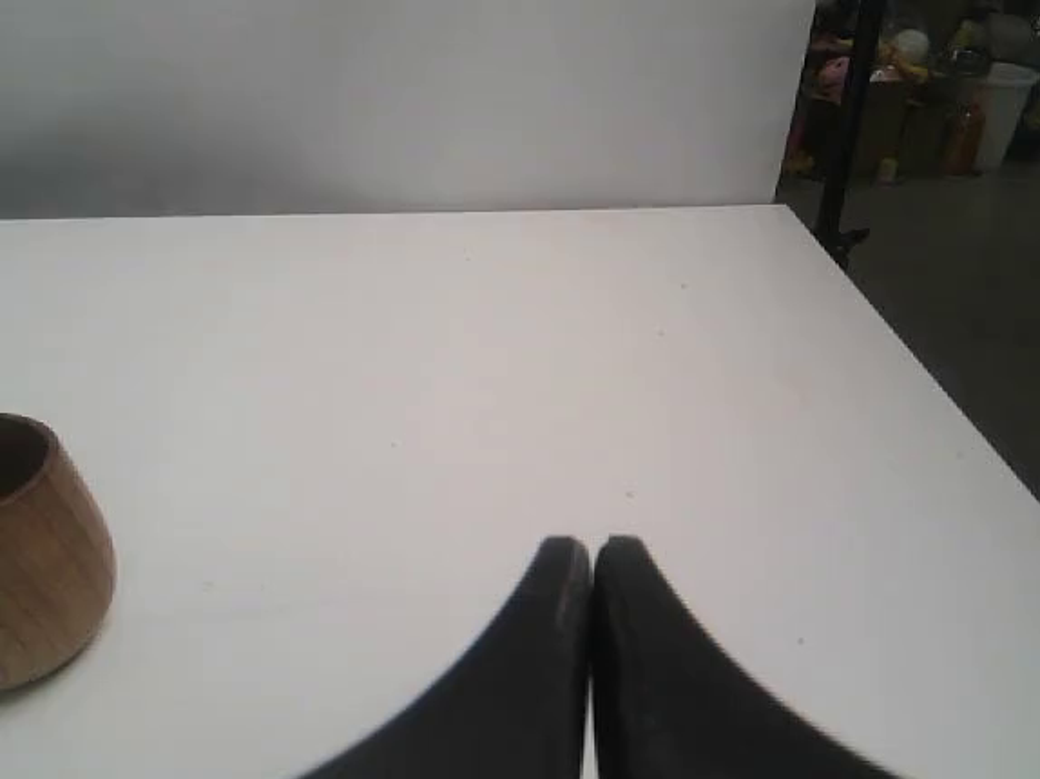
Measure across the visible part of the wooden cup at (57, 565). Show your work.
Actual span ≈ 8.0 cm
Endpoints: (57, 441), (57, 671)
Apparent span = 671 - 441 = 230 px
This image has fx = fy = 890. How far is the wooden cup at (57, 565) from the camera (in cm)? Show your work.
Depth = focal length × actual span / apparent span = 890 × 8.0 / 230 = 31.0 cm
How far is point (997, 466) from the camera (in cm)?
45.2
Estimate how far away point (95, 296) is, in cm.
55.4
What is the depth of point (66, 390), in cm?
46.7
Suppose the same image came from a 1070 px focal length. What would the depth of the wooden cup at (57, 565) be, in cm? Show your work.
Depth = focal length × actual span / apparent span = 1070 × 8.0 / 230 = 37.2 cm
